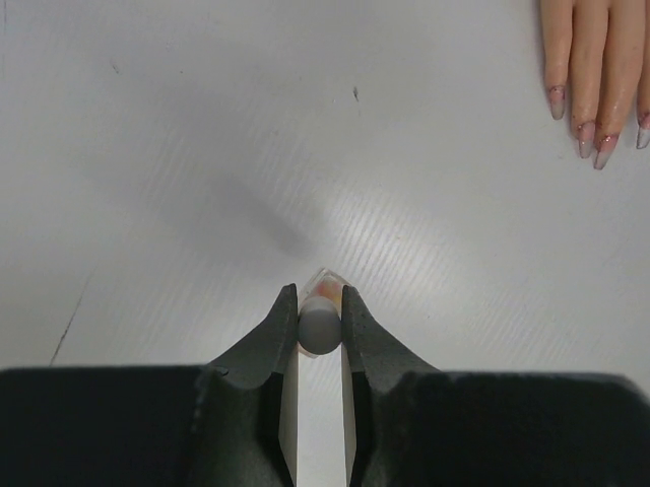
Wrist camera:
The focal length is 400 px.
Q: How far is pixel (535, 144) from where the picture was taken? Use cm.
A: 24.4
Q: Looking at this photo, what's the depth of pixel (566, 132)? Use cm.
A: 24.4
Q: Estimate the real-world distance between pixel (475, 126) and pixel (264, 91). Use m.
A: 0.126
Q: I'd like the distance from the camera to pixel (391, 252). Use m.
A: 0.247
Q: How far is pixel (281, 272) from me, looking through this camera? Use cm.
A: 24.2
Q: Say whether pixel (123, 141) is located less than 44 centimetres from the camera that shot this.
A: yes
